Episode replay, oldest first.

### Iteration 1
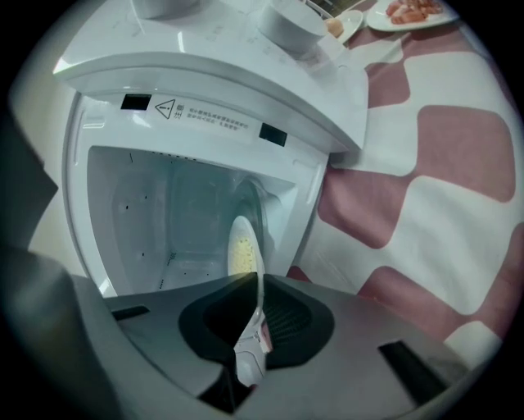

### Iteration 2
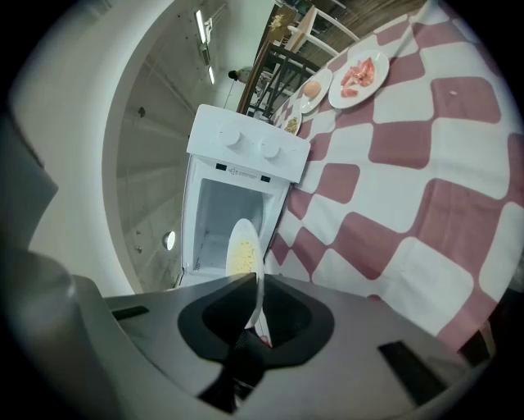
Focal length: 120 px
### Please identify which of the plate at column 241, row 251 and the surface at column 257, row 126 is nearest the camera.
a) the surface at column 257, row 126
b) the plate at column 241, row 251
b

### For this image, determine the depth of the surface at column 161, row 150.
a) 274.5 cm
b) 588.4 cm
a

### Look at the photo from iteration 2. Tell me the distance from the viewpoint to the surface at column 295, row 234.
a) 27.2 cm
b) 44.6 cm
a

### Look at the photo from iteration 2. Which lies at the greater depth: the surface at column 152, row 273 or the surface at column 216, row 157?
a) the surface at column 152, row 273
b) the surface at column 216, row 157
a

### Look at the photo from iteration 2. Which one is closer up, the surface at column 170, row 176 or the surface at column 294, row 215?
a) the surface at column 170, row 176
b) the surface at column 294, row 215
b

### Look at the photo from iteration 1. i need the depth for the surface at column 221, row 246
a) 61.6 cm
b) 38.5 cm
b

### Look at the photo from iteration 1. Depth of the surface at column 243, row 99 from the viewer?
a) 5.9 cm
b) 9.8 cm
a

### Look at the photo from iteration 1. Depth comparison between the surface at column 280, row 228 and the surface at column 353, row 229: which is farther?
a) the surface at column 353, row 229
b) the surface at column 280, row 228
b

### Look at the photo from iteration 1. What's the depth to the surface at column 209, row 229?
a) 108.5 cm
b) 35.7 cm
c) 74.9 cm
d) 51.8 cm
b

